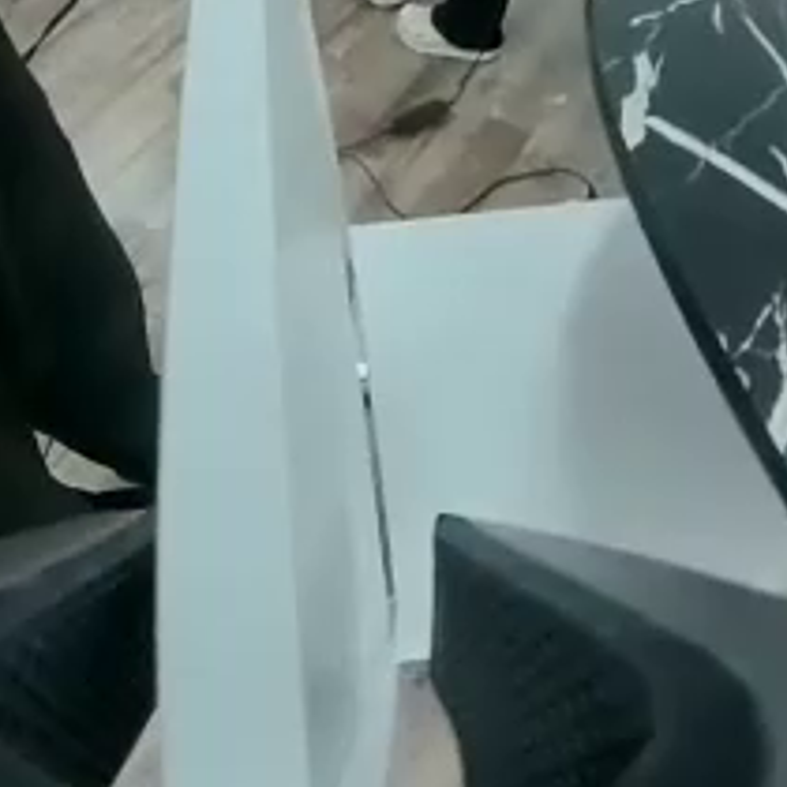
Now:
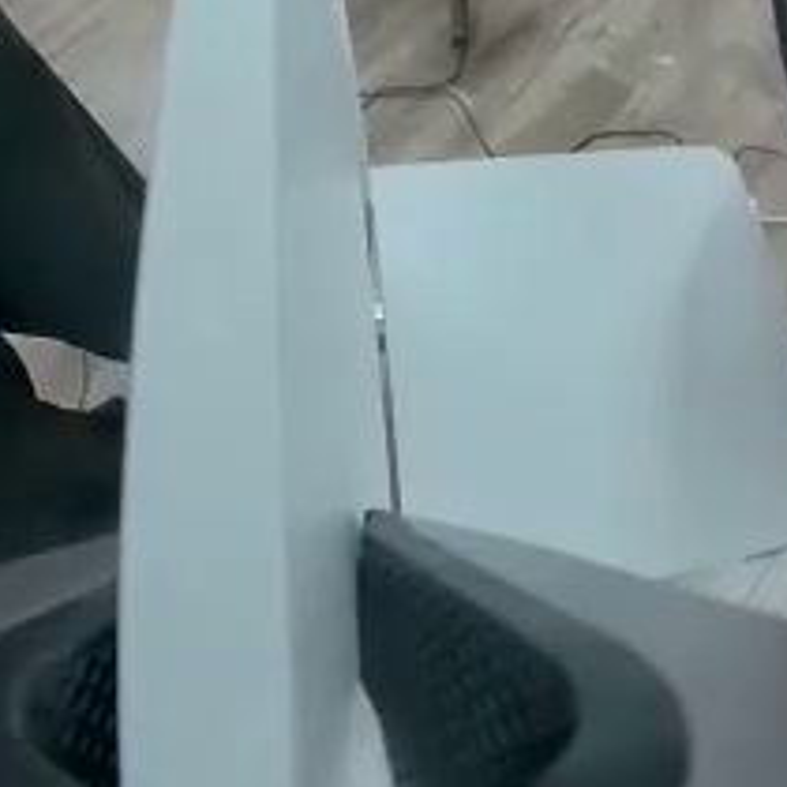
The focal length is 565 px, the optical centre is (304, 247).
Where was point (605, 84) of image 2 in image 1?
[502, 131]
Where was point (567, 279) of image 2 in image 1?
[454, 331]
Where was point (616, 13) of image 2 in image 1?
[507, 61]
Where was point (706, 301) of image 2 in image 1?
[596, 333]
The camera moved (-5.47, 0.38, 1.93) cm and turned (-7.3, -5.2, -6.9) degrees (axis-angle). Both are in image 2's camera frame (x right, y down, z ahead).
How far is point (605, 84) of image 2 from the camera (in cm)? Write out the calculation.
In image 1: (502, 131)
Lens distortion: too large to triangulate
Estimated depth ≈ 105.9 cm
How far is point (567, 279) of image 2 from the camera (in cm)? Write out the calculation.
In image 1: (454, 331)
Lens distortion: too large to triangulate
Estimated depth ≈ 45.0 cm
